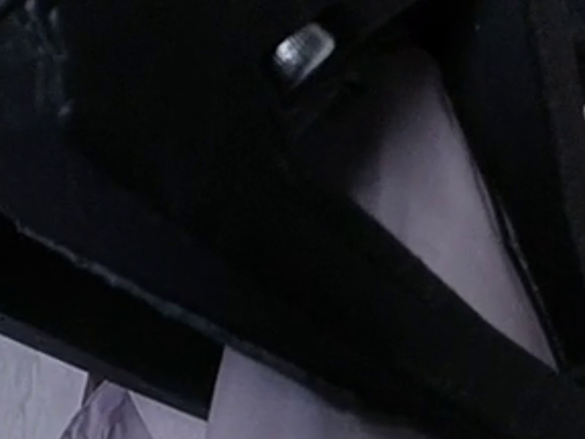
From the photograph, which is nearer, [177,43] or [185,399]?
[177,43]

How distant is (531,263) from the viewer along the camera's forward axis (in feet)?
0.264

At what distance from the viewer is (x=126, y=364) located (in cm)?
10.4

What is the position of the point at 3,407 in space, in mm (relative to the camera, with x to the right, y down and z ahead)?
(-136, 82, 307)

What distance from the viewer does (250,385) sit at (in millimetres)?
82

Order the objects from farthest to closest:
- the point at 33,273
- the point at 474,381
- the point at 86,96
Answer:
the point at 33,273 > the point at 474,381 > the point at 86,96

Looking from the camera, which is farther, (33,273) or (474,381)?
(33,273)

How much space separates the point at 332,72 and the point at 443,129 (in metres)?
0.025

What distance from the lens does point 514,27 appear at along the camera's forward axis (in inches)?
2.95

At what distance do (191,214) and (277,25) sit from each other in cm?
1.7

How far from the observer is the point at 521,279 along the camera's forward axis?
3.21 inches

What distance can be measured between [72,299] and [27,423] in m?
0.206

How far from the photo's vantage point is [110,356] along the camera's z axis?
0.103 metres

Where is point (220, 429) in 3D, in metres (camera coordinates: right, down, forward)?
(-0.009, 0.025, 0.084)

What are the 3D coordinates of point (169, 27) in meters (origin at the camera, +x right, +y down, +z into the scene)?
(-0.009, -0.014, 0.050)

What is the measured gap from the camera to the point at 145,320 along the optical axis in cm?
10.6

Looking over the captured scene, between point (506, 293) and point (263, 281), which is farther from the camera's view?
point (506, 293)

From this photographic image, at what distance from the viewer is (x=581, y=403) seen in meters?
0.076

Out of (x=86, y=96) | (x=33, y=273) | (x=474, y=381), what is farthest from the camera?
(x=33, y=273)

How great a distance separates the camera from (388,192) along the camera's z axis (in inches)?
3.09

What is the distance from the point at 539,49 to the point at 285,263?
0.040 meters

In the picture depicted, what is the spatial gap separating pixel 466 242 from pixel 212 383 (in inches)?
1.89
